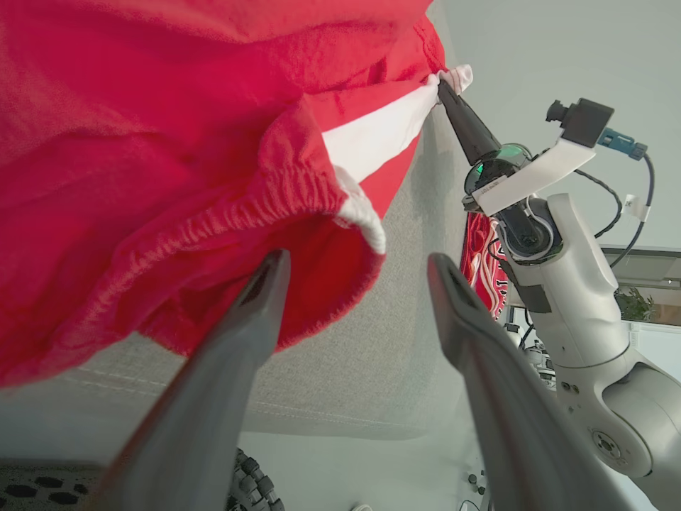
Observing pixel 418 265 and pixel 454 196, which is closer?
pixel 418 265

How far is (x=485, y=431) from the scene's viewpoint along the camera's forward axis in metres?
0.064

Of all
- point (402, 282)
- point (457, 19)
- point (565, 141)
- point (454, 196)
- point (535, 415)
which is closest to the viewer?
point (535, 415)

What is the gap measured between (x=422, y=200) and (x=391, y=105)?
0.139m

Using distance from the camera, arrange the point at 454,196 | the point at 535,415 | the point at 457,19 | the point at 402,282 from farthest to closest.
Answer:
the point at 457,19, the point at 454,196, the point at 402,282, the point at 535,415

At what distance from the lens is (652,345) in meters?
2.556

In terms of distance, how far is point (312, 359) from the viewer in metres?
0.234

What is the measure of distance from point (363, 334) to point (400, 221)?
99 mm

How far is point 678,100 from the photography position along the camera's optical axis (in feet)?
2.080

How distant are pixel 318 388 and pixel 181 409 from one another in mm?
202

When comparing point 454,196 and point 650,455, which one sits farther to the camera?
point 454,196

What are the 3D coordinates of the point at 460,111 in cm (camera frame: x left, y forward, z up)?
(-10.2, 28.7, 12.3)

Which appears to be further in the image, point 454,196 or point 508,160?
point 454,196

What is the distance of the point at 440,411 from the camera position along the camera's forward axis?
1.715 feet

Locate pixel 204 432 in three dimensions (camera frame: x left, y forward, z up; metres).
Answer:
(0.024, 0.062, -0.032)

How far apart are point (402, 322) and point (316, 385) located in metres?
0.120

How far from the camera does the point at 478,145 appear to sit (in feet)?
0.938

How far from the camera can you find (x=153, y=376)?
0.498 feet

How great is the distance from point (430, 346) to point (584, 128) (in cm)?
27.9

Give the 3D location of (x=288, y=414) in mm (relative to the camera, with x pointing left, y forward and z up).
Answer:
(35, 240, -109)

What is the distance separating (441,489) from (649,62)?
1.978 m

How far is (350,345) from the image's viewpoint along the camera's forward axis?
0.268m

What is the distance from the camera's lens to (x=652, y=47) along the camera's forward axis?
1.899 feet
